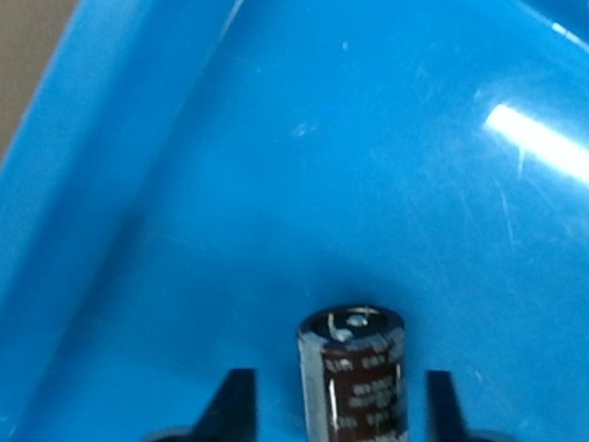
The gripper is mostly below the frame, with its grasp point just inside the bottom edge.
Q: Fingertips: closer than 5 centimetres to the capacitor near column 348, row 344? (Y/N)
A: Y
